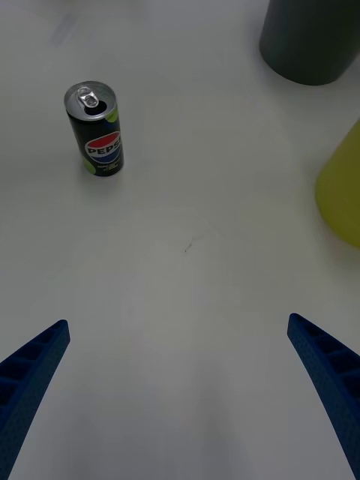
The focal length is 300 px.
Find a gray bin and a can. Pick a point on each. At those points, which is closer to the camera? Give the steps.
Gray bin: at (310, 37), depth ≈ 41.2 cm
Can: at (97, 129), depth ≈ 29.6 cm
Compare the depths: 29.6 < 41.2
Closer to the camera: can
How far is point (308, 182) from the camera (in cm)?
40.9
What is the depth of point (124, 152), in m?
0.394
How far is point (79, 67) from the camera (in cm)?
43.9
